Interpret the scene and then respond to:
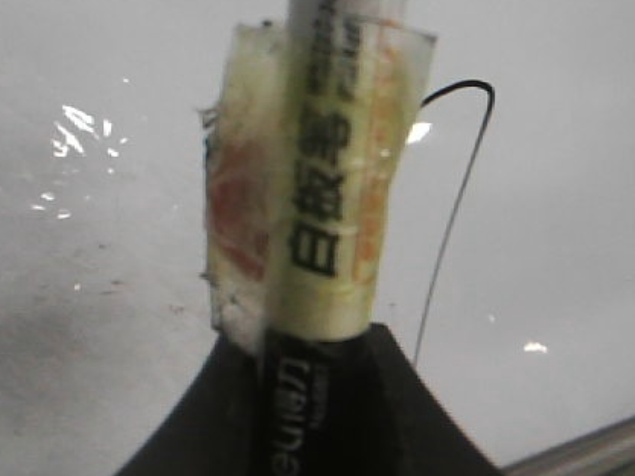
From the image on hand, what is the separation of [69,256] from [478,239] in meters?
0.136

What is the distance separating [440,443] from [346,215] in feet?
0.087

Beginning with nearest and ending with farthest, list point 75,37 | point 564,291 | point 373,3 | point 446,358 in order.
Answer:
point 373,3 → point 75,37 → point 446,358 → point 564,291

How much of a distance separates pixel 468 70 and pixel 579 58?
58 millimetres

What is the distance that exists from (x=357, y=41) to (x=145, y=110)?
10.9cm

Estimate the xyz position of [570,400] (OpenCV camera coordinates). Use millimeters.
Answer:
(95, 61, 294)

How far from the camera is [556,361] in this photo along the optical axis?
286mm

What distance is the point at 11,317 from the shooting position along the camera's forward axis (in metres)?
0.166

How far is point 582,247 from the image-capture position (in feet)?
0.938

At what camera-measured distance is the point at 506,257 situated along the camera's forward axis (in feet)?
0.856

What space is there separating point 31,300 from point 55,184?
0.085ft

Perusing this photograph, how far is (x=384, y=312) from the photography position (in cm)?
23.1

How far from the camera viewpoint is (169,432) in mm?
84

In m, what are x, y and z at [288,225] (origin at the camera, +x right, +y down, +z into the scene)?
(-0.003, -0.001, 0.083)

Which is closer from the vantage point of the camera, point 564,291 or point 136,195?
point 136,195

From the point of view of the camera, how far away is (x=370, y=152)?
80mm

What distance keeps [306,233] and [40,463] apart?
12.2 centimetres

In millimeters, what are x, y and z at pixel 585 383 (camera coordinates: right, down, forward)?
(103, 55, 298)

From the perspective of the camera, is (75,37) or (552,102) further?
(552,102)

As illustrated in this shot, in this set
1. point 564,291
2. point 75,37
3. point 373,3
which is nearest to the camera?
point 373,3

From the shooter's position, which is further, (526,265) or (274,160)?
(526,265)

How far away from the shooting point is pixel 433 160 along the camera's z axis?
0.233m

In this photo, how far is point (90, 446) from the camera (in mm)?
182
